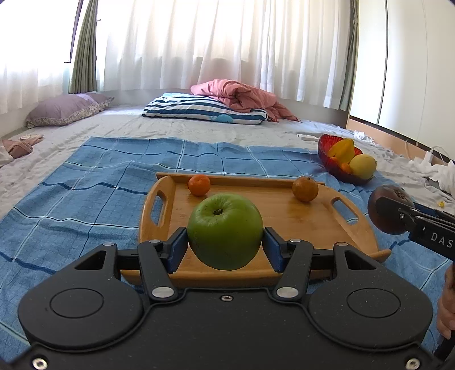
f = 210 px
<question>Give me the direct distance from the wooden tray seen at (315, 221) to the green apple seen at (225, 229).</question>
<answer>My estimate is 27.7cm.</answer>
<question>Does the green apple seen at (225, 229) measure less than 2.2cm from side to side? True or false?</question>
<answer>False.</answer>
<question>I'd like the distance from the camera to the mauve pillow seen at (64, 109).</question>
<answer>89.2cm.</answer>
<question>depth check: the green apple seen at (225, 229) vs the wooden tray seen at (315, 221), which is farther</question>
<answer>The wooden tray, I'd say.</answer>
<question>what depth is the blue checked blanket seen at (90, 202) at</question>
<answer>Approximately 31.2cm.</answer>
